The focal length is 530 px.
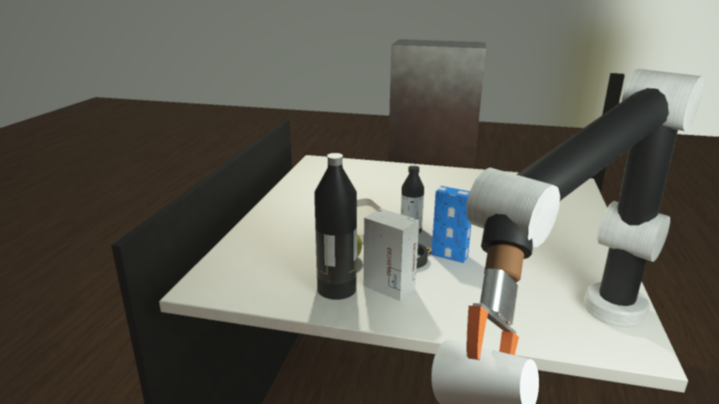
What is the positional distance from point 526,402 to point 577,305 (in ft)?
1.842

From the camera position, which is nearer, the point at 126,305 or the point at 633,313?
the point at 633,313

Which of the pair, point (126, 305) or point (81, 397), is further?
point (81, 397)

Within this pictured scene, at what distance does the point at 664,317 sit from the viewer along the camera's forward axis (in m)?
2.483

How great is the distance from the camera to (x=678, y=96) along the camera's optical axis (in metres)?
0.857

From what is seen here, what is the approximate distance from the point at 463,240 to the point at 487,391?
2.100ft

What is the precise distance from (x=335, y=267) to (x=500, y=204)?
460 mm

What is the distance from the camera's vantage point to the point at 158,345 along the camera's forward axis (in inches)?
49.65

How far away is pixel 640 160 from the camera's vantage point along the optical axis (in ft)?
3.088

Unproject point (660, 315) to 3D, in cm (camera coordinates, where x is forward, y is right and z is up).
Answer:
(250.0, 141.9, -53.5)

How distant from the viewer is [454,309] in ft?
3.636

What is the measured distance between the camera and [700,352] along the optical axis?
2261mm

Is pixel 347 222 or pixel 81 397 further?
pixel 81 397

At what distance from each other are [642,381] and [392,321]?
0.461m

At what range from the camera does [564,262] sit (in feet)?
4.226

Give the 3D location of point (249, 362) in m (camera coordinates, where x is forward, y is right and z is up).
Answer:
(1.831, -0.378, -0.555)

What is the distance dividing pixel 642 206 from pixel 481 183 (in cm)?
40.0

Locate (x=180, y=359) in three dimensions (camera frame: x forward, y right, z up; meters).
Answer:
(1.370, -0.461, -0.407)

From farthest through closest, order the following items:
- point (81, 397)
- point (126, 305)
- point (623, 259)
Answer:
point (81, 397), point (126, 305), point (623, 259)

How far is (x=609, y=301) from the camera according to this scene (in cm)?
107.4

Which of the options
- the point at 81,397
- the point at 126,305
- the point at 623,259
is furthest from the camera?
the point at 81,397

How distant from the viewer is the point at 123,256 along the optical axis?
1.102 meters

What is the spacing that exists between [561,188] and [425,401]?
1451 mm
